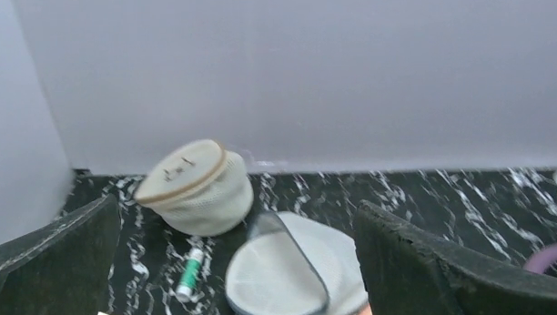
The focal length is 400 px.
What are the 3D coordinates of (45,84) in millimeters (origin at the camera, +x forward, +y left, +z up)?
(677, 424, 134)

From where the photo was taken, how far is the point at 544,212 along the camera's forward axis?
0.70 m

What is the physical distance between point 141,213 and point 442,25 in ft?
1.96

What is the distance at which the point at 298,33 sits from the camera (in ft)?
2.17

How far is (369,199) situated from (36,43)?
25.18 inches

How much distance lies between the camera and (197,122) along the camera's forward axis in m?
0.74

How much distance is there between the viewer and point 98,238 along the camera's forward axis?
0.406 feet

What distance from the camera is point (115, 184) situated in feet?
2.42

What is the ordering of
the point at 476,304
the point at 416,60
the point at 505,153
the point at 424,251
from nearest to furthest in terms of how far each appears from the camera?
the point at 476,304 → the point at 424,251 → the point at 416,60 → the point at 505,153

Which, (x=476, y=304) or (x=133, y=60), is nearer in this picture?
(x=476, y=304)

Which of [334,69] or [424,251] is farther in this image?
[334,69]

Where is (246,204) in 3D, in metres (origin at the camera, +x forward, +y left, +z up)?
(0.653, 0.055, -0.078)

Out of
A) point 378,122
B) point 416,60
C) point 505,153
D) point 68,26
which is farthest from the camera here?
point 505,153

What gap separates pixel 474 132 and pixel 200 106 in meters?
0.52

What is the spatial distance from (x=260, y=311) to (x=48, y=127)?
0.52 meters

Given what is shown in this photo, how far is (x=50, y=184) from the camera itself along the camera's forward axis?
697 millimetres

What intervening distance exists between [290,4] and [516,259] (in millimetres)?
518

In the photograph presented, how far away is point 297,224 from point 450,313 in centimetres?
50.5

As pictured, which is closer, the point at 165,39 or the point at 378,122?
the point at 165,39

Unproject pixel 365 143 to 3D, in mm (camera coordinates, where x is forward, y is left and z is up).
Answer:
(786, -166, 27)

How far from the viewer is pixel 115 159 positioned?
77.4 cm

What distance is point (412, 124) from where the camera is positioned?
0.77 metres

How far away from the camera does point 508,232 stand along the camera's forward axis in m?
0.66
